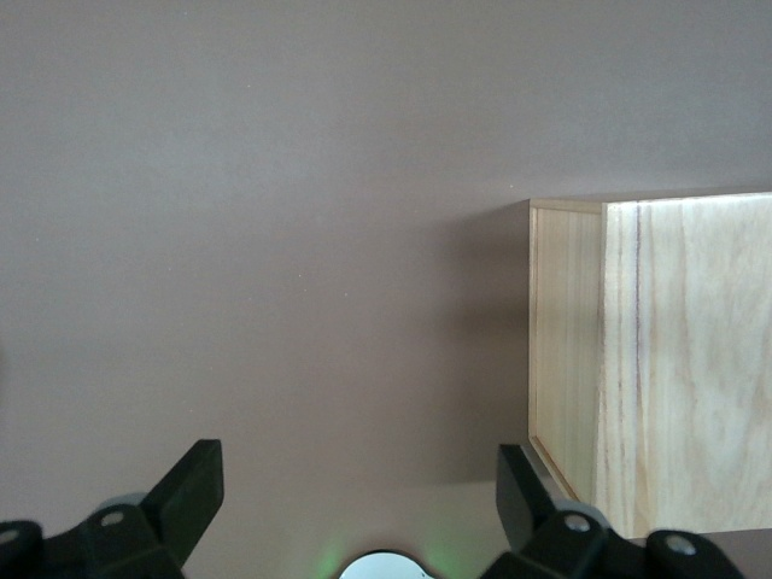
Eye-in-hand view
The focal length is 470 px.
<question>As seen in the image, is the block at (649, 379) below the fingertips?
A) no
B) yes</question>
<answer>A</answer>
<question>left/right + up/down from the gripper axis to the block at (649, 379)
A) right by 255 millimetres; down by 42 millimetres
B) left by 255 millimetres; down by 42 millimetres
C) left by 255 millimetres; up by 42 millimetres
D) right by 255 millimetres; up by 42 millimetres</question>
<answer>A</answer>
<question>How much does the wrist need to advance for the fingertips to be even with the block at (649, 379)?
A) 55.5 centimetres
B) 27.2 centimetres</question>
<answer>B</answer>
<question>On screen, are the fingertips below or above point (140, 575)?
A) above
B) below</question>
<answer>A</answer>
